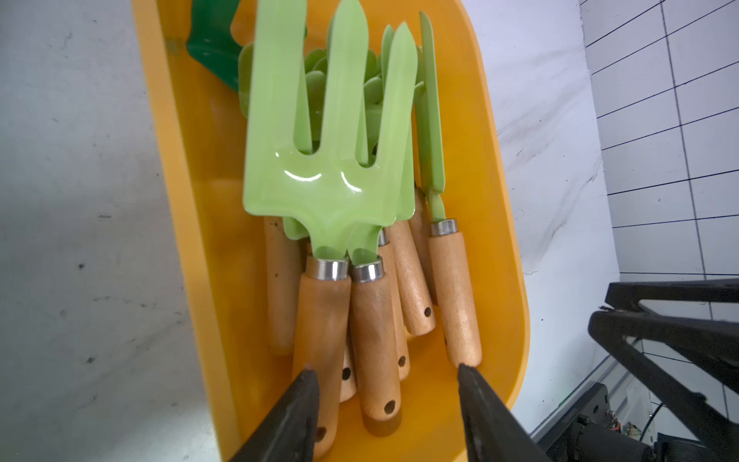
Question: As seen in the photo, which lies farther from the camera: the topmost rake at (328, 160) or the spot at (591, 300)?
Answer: That would be the spot at (591, 300).

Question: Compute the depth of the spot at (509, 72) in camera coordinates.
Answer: About 12.0 inches from the camera.

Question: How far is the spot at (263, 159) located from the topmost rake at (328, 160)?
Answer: 1.0 inches

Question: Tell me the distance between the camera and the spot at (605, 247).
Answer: About 17.1 inches from the camera.

